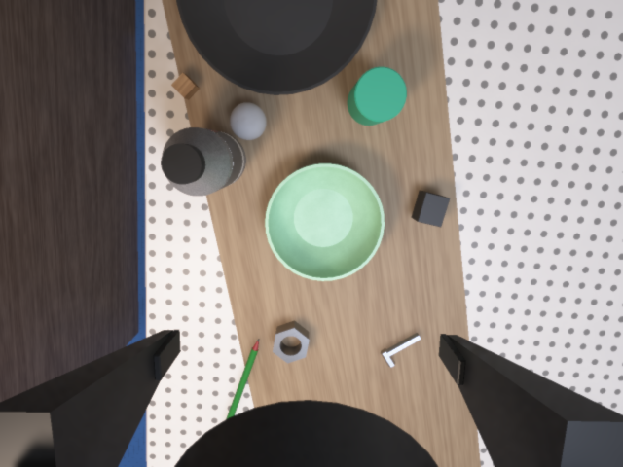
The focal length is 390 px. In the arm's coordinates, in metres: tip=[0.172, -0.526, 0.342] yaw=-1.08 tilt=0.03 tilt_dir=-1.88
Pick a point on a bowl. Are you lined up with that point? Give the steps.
Bowl: pixel (324, 222)
Going straight down, the gripper lands at: (307, 220)
Gap right in the image ≈ 0.020 m
Gap up in the image ≈ -0.001 m
Image right, in the arm's axes = (cos(yaw), sin(yaw)) = (cos(-1.08), sin(-1.08)) = (0.471, -0.882)
Image up, in the arm's axes = (-sin(yaw), cos(yaw)) = (0.882, 0.471)
Move = gap right × image right + gap up × image up = 0.020 × (0.471, -0.882) + (-0.001) × (0.882, 0.471) = (0.009, -0.018) m
Target = tip + move = (0.172, -0.526) + (0.009, -0.018) = (0.181, -0.544) m
Distance to move = √(0.009² + (-0.018)²) = 0.02012 m
Lined up (within 0.02 m)? 0.02012 ≥ 0.02, so no
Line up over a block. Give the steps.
Block: pixel (430, 208)
Going straight down, the gripper lands at: (307, 220)
Gap right in the image ≈ 0.129 m
Gap up in the image ≈ 0.018 m
Image right, in the arm's axes = (cos(yaw), sin(yaw)) = (cos(-1.08), sin(-1.08)) = (0.471, -0.882)
Image up, in the arm's axes = (-sin(yaw), cos(yaw)) = (0.882, 0.471)
Move = gap right × image right + gap up × image up = 0.129 × (0.471, -0.882) + 0.018 × (0.882, 0.471) = (0.077, -0.105) m
Target = tip + move = (0.172, -0.526) + (0.077, -0.105) = (0.249, -0.631) m
Distance to move = √(0.077² + (-0.105)²) = 0.130 m
Lined up to begin with (within 0.02 m)? 0.130 ≥ 0.02, so no
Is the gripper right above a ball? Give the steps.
Ball: pixel (247, 121)
Going straight down, the gripper lands at: (307, 220)
Gap right in the image ≈ -0.058 m
Gap up in the image ≈ 0.104 m
Image right, in the arm's axes = (cos(yaw), sin(yaw)) = (cos(-1.08), sin(-1.08)) = (0.471, -0.882)
Image up, in the arm's axes = (-sin(yaw), cos(yaw)) = (0.882, 0.471)
Move = gap right × image right + gap up × image up = -0.058 × (0.471, -0.882) + 0.104 × (0.882, 0.471) = (0.064, 0.100) m
Target = tip + move = (0.172, -0.526) + (0.064, 0.100) = (0.236, -0.426) m
Distance to move = √(0.064² + 0.100²) = 0.119 m
Lined up (within 0.02 m)? 0.119 ≥ 0.02, so no
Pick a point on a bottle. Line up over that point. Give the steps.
Bottle: pixel (202, 161)
Going straight down, the gripper lands at: (307, 220)
Gap right in the image ≈ -0.080 m
Gap up in the image ≈ 0.067 m
Image right, in the arm's axes = (cos(yaw), sin(yaw)) = (cos(-1.08), sin(-1.08)) = (0.471, -0.882)
Image up, in the arm's axes = (-sin(yaw), cos(yaw)) = (0.882, 0.471)
Move = gap right × image right + gap up × image up = -0.080 × (0.471, -0.882) + 0.067 × (0.882, 0.471) = (0.021, 0.102) m
Target = tip + move = (0.172, -0.526) + (0.021, 0.102) = (0.193, -0.424) m
Distance to move = √(0.021² + 0.102²) = 0.104 m
Lined up to begin with (within 0.02 m)? 0.104 ≥ 0.02, so no
